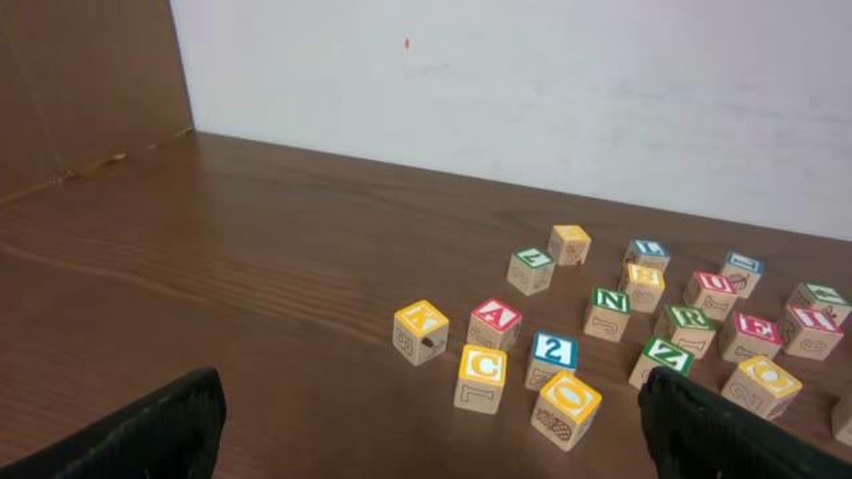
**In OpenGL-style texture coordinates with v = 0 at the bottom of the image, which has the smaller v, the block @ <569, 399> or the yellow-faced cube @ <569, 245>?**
the block

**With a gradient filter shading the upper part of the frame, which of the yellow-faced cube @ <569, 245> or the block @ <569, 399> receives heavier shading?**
the yellow-faced cube

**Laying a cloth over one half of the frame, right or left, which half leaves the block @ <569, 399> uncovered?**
left

